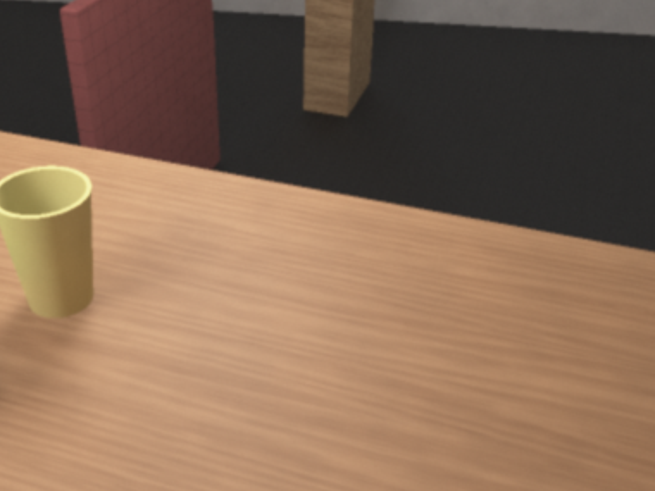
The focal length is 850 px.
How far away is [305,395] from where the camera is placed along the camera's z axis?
1.852 feet

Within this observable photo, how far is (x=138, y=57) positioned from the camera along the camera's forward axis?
1705 millimetres

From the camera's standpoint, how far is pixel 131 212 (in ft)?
2.430

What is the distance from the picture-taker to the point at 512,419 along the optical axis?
0.554m

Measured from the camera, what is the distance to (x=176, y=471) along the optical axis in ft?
1.666

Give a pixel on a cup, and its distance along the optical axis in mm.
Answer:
(49, 238), 572 mm

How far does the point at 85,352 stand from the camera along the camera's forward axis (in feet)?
1.939

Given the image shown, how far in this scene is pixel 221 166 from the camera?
7.303 feet
